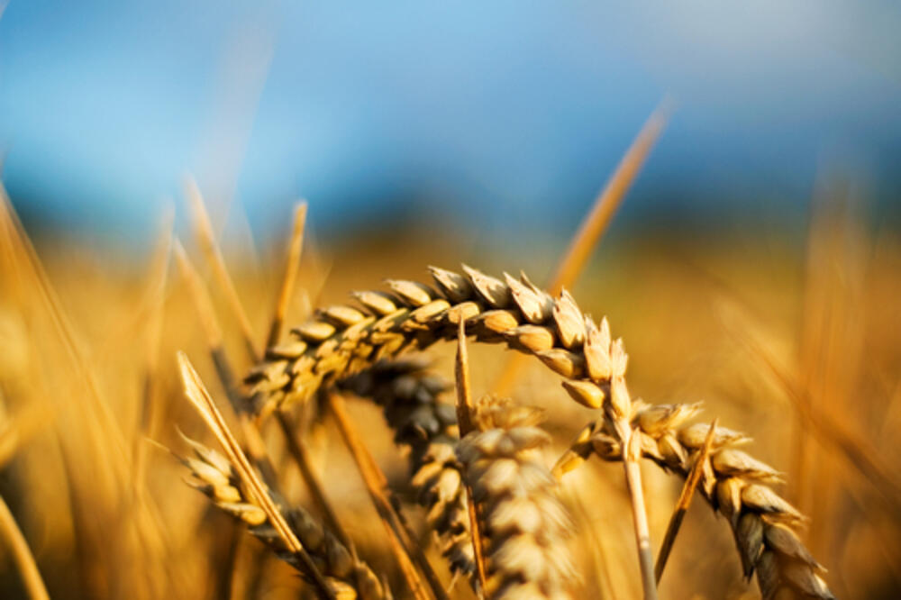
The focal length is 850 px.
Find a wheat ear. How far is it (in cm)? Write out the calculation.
Pixel: (424, 446)
Edge pixels: (392, 361), (473, 572)
Apparent size = √((473 - 392)² + (572 - 361)²) = 226 px
Real size ≈ 5.0 cm
Distance from the camera = focal length · real size / apparent size = 850 · 5.0 / 226 = 18.8 cm
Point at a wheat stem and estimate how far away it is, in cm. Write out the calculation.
Pixel: (465, 430)
Edge pixels: (459, 322), (481, 592)
Apparent size = √((481 - 459)² + (592 - 322)²) = 271 px
Real size ≈ 4.8 cm
Distance from the camera = focal length · real size / apparent size = 850 · 4.8 / 271 = 15.1 cm
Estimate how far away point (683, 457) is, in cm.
15.1
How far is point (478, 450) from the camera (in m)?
0.135
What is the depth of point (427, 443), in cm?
18.9
